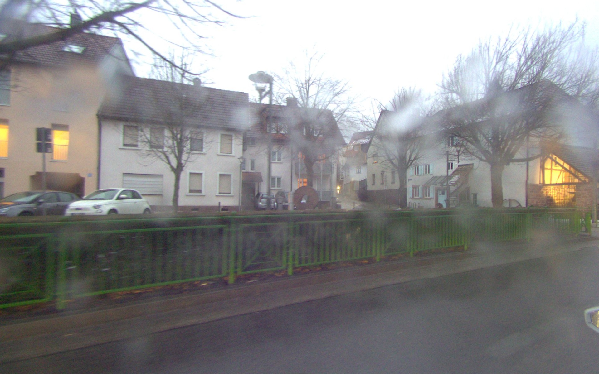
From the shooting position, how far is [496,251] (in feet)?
25.2

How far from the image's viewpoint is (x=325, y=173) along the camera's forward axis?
33.4 metres

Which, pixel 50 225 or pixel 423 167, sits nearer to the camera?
pixel 50 225

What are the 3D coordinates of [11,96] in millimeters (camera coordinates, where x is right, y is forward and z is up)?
(-17013, 18015, 5211)

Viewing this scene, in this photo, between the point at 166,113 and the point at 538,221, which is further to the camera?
the point at 166,113

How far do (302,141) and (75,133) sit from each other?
14445 mm

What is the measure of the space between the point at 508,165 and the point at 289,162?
19.2m

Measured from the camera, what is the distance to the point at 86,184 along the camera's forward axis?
765 inches

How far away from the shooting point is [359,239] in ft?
19.7

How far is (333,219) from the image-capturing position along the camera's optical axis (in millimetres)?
5620

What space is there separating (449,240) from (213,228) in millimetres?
5777

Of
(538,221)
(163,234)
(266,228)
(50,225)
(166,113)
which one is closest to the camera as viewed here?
(50,225)

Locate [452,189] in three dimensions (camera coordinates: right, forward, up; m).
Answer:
(13.22, 26.92, 0.03)

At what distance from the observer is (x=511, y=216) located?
888 centimetres

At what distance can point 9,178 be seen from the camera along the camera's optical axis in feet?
59.0

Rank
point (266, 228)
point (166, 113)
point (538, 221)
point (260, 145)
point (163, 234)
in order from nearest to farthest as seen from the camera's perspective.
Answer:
point (163, 234) → point (266, 228) → point (538, 221) → point (166, 113) → point (260, 145)

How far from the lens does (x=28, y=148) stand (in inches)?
721

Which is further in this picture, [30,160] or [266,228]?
[30,160]

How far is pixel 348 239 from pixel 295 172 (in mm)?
26772

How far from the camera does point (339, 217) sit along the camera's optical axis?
5754 mm

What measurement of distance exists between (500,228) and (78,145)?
22.7 meters

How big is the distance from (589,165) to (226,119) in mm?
22768

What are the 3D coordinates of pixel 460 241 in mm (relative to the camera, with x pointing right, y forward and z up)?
(3947, 7654, -1241)
